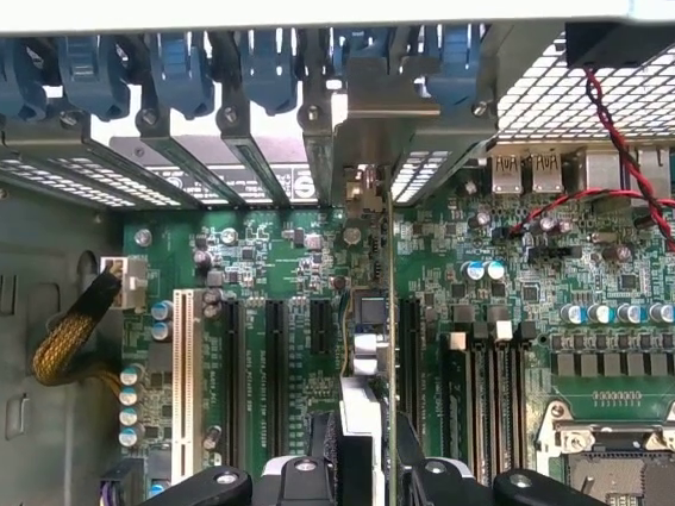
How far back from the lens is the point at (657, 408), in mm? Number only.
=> 218
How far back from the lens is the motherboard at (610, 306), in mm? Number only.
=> 222
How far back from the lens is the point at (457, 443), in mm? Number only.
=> 216
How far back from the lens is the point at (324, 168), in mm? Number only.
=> 150
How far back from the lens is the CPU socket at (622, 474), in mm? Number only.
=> 214
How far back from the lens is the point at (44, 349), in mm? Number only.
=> 152
